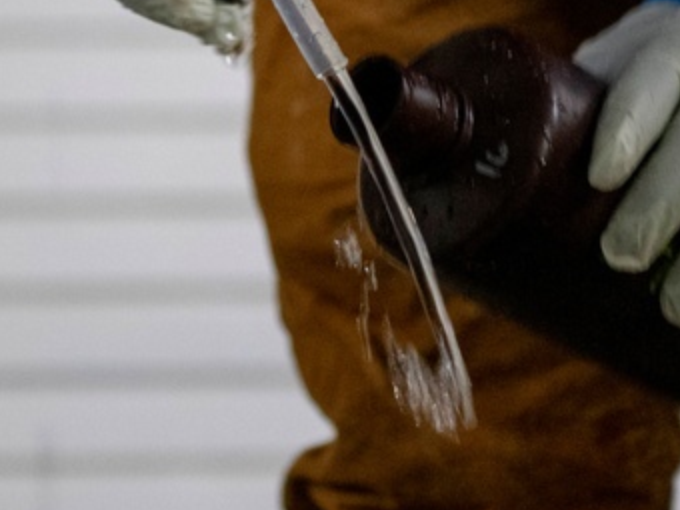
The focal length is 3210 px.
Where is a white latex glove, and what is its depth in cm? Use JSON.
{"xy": [673, 143], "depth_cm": 118.4}
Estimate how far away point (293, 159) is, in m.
1.63
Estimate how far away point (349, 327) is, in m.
1.61
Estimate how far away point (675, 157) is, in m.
1.18
